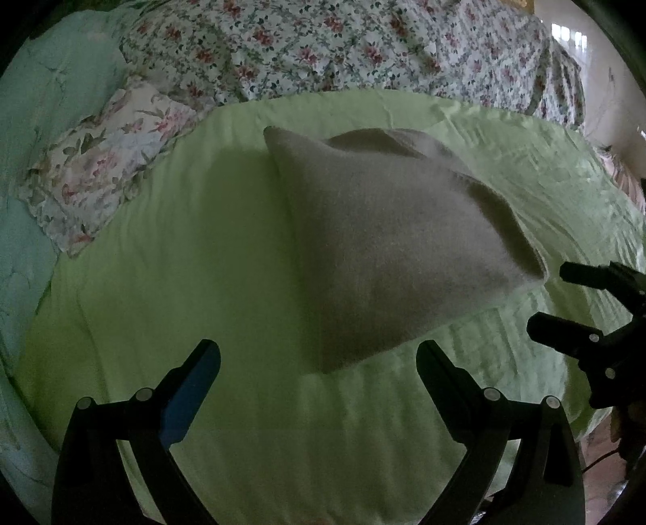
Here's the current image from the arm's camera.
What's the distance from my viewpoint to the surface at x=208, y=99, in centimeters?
44.8

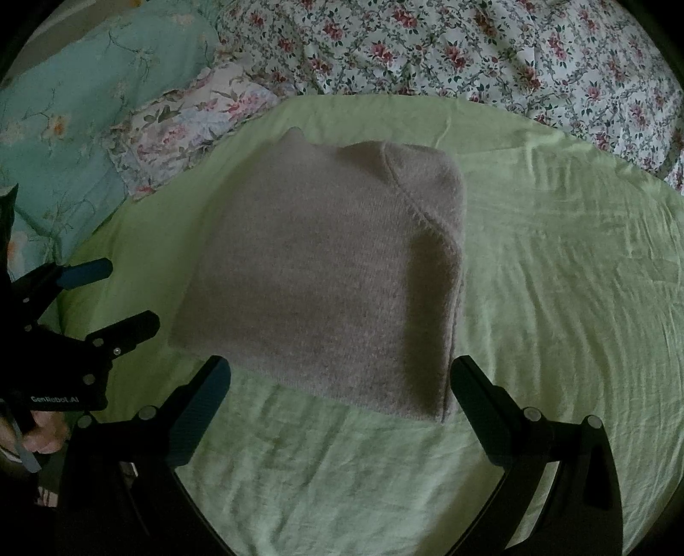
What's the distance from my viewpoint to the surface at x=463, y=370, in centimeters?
9.4

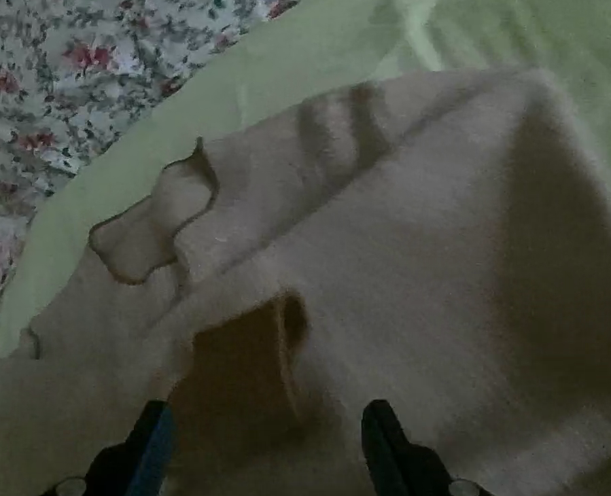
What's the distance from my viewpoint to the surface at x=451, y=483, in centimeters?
7.5

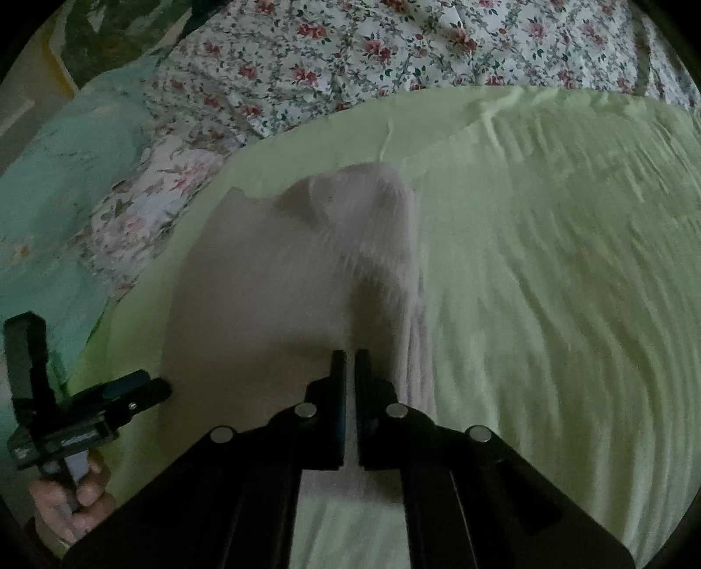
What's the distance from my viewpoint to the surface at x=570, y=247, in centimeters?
15.7

